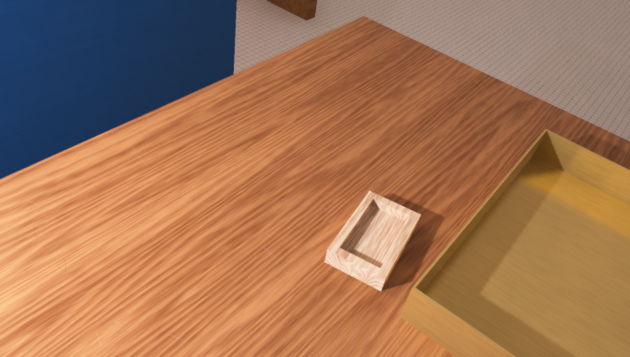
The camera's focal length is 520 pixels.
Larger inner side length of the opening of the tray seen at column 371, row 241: 6.4 centimetres
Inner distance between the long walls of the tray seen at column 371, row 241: 3.4 centimetres
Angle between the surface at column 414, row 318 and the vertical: 0 deg
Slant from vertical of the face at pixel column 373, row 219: 90 deg
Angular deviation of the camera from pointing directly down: 49 deg
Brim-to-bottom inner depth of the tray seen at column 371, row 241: 0.8 centimetres
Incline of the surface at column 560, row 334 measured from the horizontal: 0 deg
